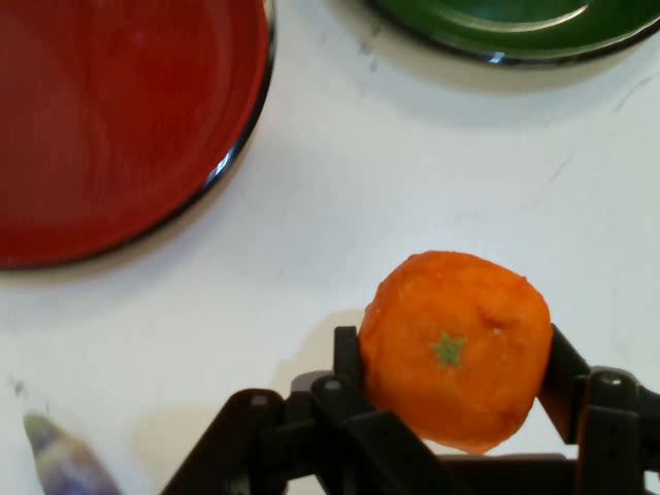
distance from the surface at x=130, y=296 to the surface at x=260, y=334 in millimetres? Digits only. 68
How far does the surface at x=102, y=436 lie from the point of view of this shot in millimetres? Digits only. 301
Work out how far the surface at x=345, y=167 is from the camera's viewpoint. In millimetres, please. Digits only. 332
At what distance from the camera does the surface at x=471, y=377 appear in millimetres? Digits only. 150
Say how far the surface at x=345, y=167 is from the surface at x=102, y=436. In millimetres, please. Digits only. 180
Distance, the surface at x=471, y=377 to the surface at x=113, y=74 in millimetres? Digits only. 267
